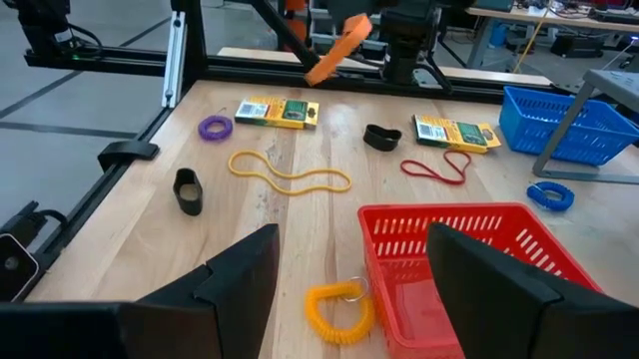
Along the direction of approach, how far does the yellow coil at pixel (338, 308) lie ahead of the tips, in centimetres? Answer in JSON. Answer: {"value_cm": 10.5}
